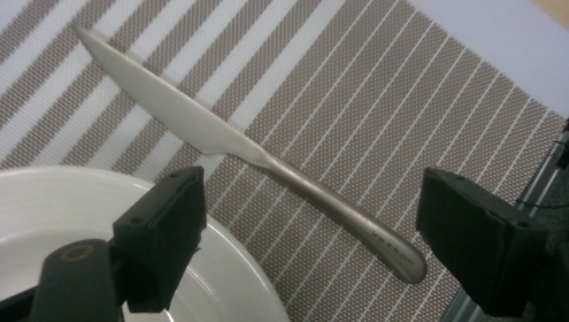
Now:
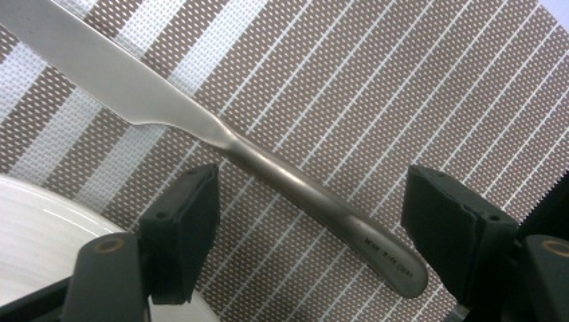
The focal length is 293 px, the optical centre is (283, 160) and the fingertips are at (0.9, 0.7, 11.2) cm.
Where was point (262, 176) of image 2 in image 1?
[293, 187]
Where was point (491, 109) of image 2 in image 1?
[463, 128]
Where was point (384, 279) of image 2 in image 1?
[392, 270]
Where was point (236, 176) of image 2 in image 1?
[274, 188]
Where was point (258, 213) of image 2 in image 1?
[290, 216]
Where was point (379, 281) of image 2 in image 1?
[388, 271]
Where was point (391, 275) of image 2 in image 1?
[397, 265]
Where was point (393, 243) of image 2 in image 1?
[395, 237]
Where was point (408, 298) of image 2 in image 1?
[413, 285]
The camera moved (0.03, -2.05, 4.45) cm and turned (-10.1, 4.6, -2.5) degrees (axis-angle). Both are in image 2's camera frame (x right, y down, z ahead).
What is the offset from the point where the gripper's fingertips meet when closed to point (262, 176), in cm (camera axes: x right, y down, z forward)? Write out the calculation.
In image 1: (293, 187)
Lens distortion: small
With the camera's turn undone = (293, 187) rotated by (10.1, -4.6, 2.5) degrees = (269, 135)
Shift in y = 135 - 176 = -41 px
Pixels from centre = 135 - 160 = -25 px
Depth = (focal length · move down - pixels from centre · move ahead) / shift = (293 · (-2.05) - (-25) · 4.45) / (-41) = (-600.65 - (-111.25)) / (-41) = -489.4 / (-41) = 11.9 cm
Right of the camera = (x - centre x) · depth / focal length = (262 - 283) · 11.9 / 293 = -0.9 cm
Down from the camera = (y - centre y) · depth / focal length = (176 - 160) · 11.9 / 293 = 0.6 cm
Offset = (right, down, depth) - fingertips = (-0.9, 0.6, 11.9) - (0.9, 0.7, 11.2) = (-1.8, -0.1, 0.7) cm
Is that point where the fingertips would close? maybe
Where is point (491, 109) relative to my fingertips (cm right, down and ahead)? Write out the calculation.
In image 1: (463, 128)
Lens distortion: small
With the camera's turn undone = (463, 128) rotated by (10.1, -4.6, 2.5) degrees = (439, 84)
Shift in x = 439 - 491 = -52 px
Pixels from centre = 439 - 283 = 156 px
Depth = (focal length · move right - pixels from centre · move ahead) / shift = (293 · 0.03 - 156 · 4.45) / (-52) = (8.79 - 694.2) / (-52) = -685.41 / (-52) = 13.2 cm
Right of the camera = (x - centre x) · depth / focal length = (491 - 283) · 13.2 / 293 = 9.4 cm
Down from the camera = (y - centre y) · depth / focal length = (109 - 160) · 13.2 / 293 = -2.3 cm
Offset = (right, down, depth) - fingertips = (9.4, -2.3, 13.2) - (0.9, 0.7, 11.2) = (8.5, -3.0, 2.0) cm
Is that point where the fingertips would close? no
